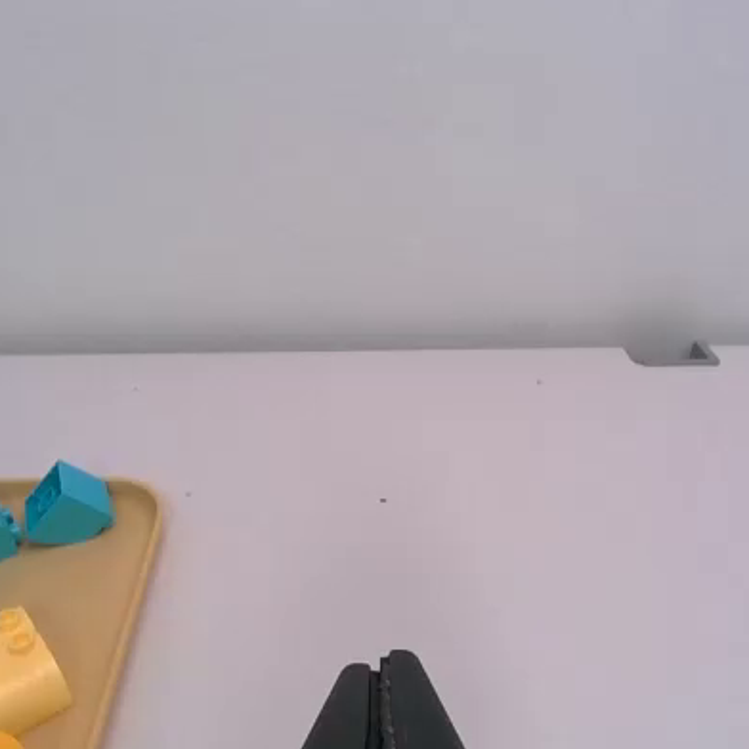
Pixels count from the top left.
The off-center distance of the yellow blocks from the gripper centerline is 14.5 cm to the left.
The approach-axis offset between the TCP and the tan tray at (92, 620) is 19.9 cm.
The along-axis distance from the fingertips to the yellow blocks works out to 15.0 cm.
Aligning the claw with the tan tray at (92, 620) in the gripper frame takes 13.2 cm to the left and 15.8 cm down.
